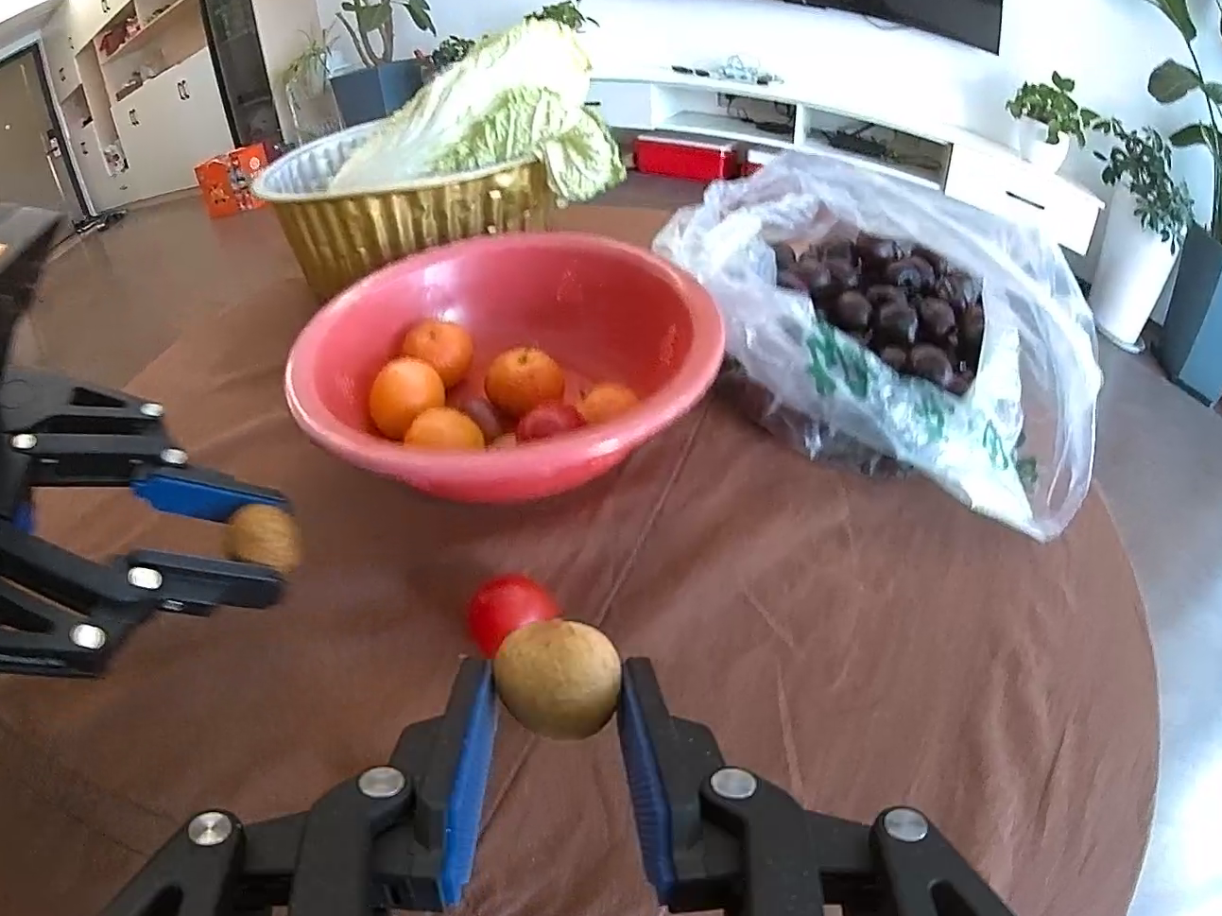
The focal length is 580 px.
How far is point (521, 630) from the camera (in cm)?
11.7
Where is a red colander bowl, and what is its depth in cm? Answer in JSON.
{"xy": [617, 314], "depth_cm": 29.1}
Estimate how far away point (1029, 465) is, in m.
0.223
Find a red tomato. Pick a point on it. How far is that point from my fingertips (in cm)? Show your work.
Where the fingertips would meet: at (558, 687), depth ≈ 12.9 cm
Red tomato: at (507, 604), depth ≈ 18.5 cm
Ahead = object depth − fingertip depth = 18.5 − 12.9 = 5.6 cm
Right of the fingertips ≈ -1.6 cm
Down from the fingertips ≈ -1.2 cm
Total distance = √(ahead² + right² + down²) = √(5.6² + (-1.6)² + (-1.2)²) = 5.9 cm
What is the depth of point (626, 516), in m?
0.237
